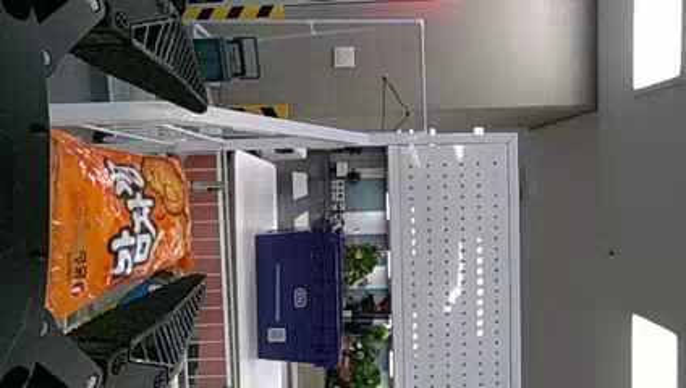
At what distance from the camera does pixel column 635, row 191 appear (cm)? 184 cm
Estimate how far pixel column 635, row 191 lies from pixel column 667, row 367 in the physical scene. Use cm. 86 cm
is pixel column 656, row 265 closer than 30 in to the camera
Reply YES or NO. NO
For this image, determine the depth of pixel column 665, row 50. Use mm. 1655 mm
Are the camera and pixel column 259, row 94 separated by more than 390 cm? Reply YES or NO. NO
